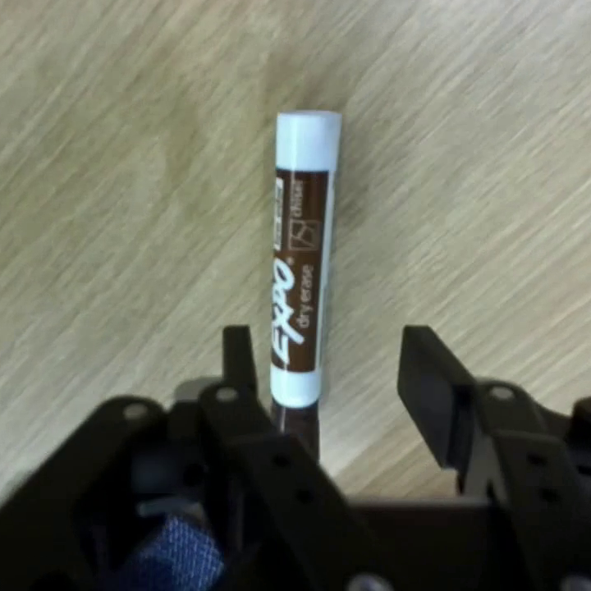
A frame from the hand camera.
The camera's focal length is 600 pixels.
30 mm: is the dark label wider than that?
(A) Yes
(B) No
(B) No
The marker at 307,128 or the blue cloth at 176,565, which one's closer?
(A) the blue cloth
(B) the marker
(B) the marker
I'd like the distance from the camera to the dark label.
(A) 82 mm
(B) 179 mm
(B) 179 mm
